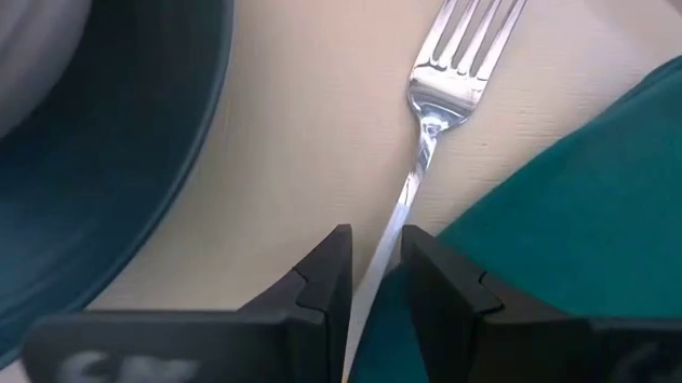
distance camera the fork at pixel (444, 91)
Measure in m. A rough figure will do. The depth is 0.12 m.
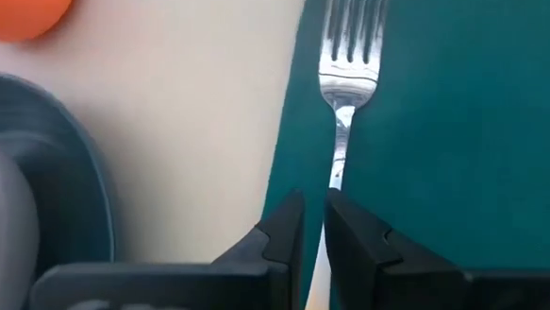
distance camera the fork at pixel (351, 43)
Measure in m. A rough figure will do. The depth is 0.13 m.
